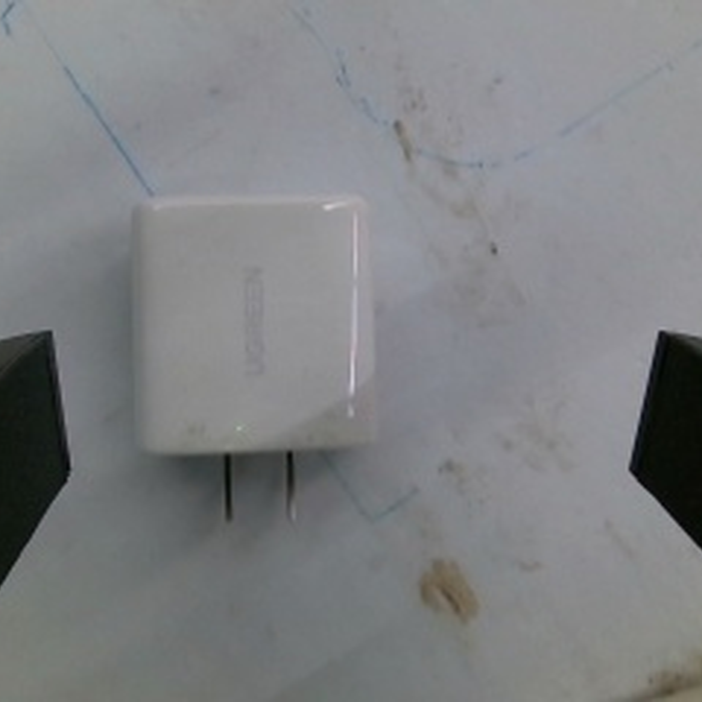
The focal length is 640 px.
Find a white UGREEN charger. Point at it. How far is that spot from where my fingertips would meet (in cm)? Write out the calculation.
Where the fingertips would meet: at (346, 393), depth: about 11.4 cm
White UGREEN charger: at (253, 264), depth: about 12.0 cm
Forward = object depth - fingertip depth = 12.0 - 11.4 = 0.6 cm
Right of the fingertips: about -1.7 cm
Down from the fingertips: about -2.4 cm
Distance = sqrt(forward^2 + right^2 + down^2) = sqrt(0.6^2 + (-1.7)^2 + (-2.4)^2) = 3.0 cm
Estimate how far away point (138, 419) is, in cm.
12.1
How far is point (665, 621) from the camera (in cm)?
15.0
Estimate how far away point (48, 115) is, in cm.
14.6
